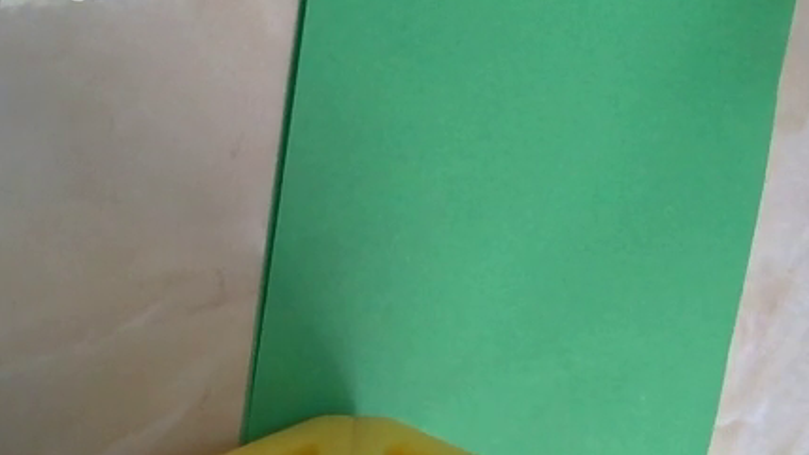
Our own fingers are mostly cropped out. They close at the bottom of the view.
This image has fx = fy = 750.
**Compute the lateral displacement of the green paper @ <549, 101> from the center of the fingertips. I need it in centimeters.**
right 2.6

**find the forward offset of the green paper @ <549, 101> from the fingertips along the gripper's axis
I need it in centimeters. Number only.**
2.3

